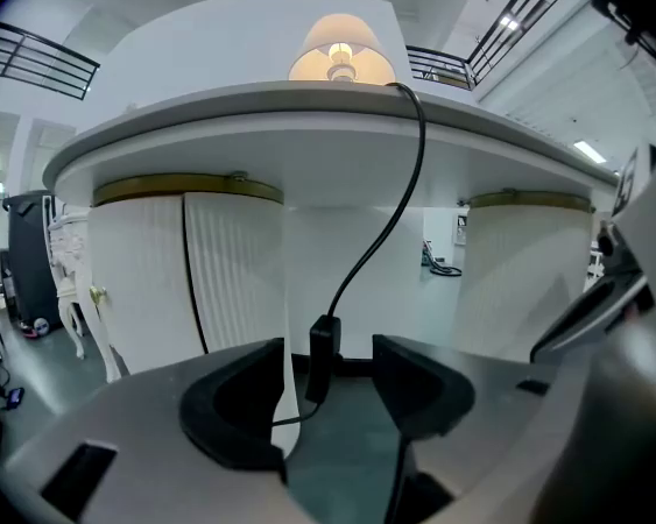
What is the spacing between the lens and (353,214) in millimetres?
623

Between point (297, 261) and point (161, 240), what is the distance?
1.736 feet

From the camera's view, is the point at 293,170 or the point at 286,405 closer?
the point at 293,170

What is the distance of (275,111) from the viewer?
0.328ft

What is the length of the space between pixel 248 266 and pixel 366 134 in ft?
0.740

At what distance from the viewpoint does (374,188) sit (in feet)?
1.044

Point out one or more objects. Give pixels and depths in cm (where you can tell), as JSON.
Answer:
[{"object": "table", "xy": [240, 100], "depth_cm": 8.4}, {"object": "lamp", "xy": [343, 50]}, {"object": "switch", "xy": [322, 359], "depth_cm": 10.1}]

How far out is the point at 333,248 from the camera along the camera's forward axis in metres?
0.654

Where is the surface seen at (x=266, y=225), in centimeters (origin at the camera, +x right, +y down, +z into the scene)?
(-10.4, -6.1, 28.3)

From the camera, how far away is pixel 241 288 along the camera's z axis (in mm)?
242

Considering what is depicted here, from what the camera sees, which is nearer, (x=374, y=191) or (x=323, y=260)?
(x=374, y=191)

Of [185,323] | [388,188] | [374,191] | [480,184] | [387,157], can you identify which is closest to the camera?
[387,157]

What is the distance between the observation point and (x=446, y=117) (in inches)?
3.76

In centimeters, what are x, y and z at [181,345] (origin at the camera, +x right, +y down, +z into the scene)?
(-19.4, 11.4, 18.3)

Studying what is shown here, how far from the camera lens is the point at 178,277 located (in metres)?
0.172

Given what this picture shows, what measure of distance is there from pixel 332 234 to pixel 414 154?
505 millimetres

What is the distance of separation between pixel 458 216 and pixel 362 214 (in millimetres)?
3466

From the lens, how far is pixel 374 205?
57.4cm
